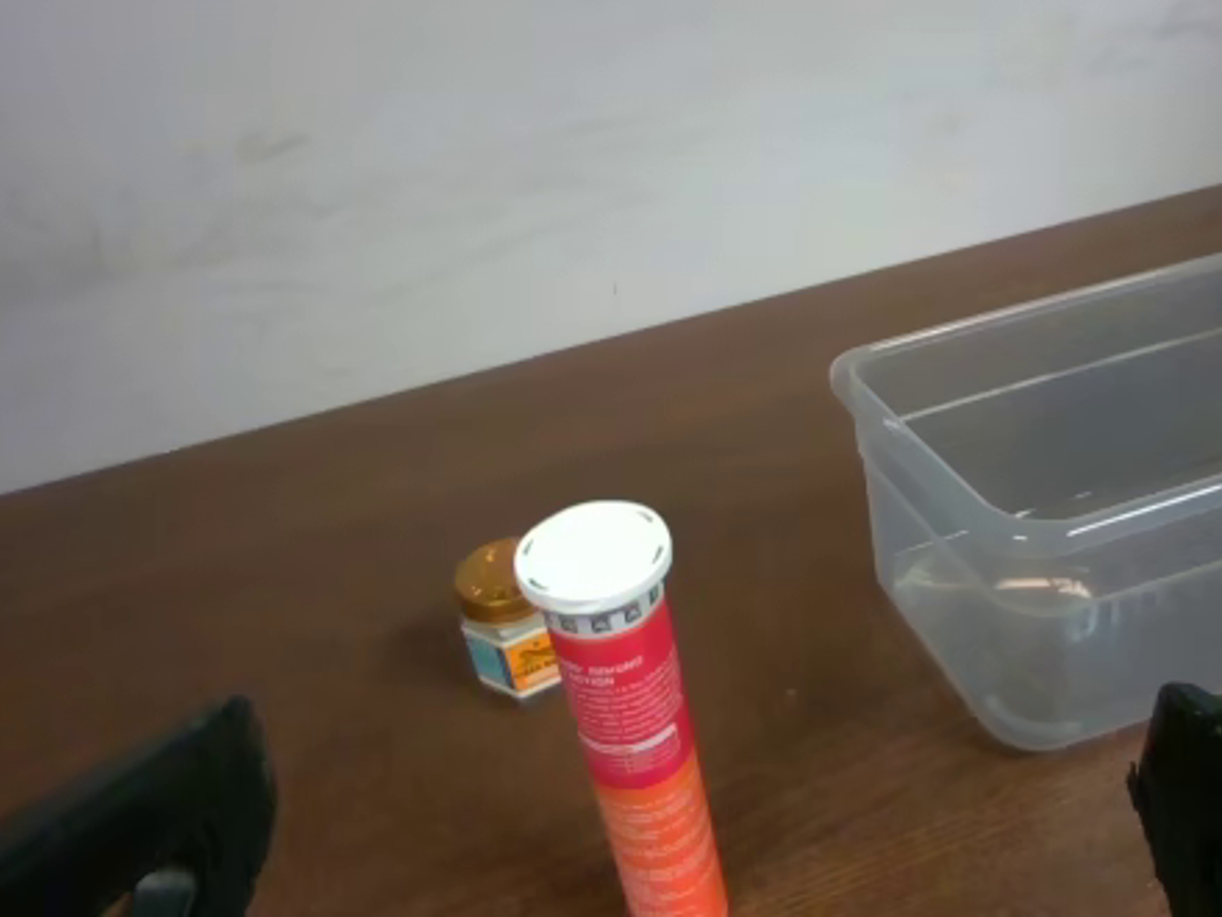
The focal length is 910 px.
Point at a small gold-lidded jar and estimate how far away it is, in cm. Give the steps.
Pixel: (504, 623)
Opposite edges: (476, 551), (526, 695)
Apparent size = √((526 − 476)² + (695 − 551)²) = 152 px
True size ≈ 5.8 cm
Depth = focal length × true size ÷ apparent size = 910 × 5.8 ÷ 152 = 34.7 cm
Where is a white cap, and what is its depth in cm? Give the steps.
Pixel: (595, 551)
Opposite edges: (521, 581), (669, 532)
Apparent size = √((669 − 521)² + (581 − 532)²) = 156 px
True size ≈ 3.1 cm
Depth = focal length × true size ÷ apparent size = 910 × 3.1 ÷ 156 = 18.1 cm
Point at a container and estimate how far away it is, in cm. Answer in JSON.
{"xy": [1159, 559], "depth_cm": 24.4}
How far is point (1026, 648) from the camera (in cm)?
26.6
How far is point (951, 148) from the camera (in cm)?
66.9
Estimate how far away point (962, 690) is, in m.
0.316
